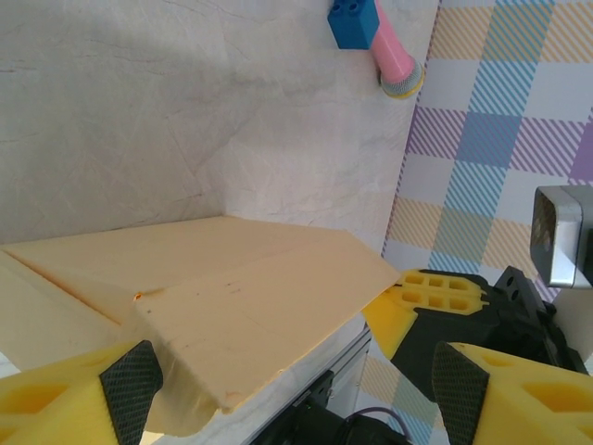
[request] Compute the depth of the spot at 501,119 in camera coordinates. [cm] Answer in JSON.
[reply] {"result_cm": 62.8}
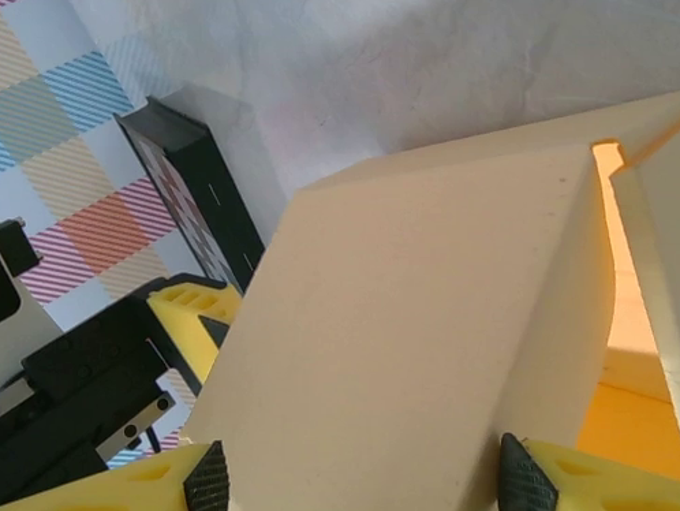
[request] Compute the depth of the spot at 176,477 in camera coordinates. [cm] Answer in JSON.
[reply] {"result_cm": 7.6}
